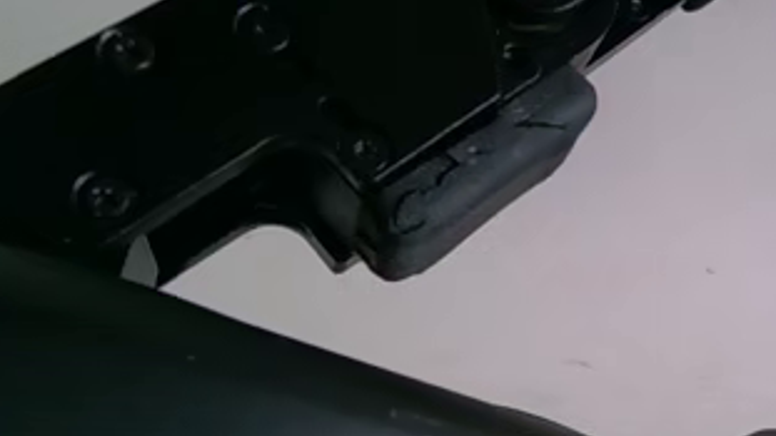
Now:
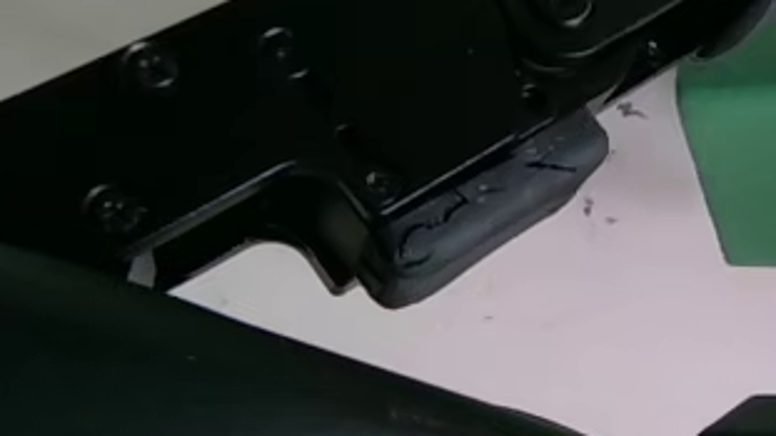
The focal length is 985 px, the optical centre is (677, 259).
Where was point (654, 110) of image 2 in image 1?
out of view
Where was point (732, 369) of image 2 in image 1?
[736, 166]
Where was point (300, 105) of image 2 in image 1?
on the gripper
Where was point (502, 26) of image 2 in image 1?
on the gripper
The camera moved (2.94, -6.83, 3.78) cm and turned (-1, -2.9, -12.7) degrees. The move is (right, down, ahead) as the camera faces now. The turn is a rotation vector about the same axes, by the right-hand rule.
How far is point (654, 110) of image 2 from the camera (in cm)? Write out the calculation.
Match in image 1: out of view, so can't triangulate
Estimated depth ≈ 22.0 cm
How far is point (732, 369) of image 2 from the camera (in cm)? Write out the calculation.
Match in image 1: (736, 166)
Lens distortion: small
Corrected for the turn = (736, 166) rotated by (1, 2.9, 12.7) degrees = (807, 169)
Shift in y = 169 − 369 = -200 px
Pixels from centre = 169 − 259 = -90 px
Depth = (focal length × move down − pixels from centre × move ahead) ÷ shift = (985 × (-6.83) − (-90) × 3.78) ÷ (-200) = (-6727.55 − (-340.2)) ÷ (-200) = -6387.35 ÷ (-200) = 31.9 cm
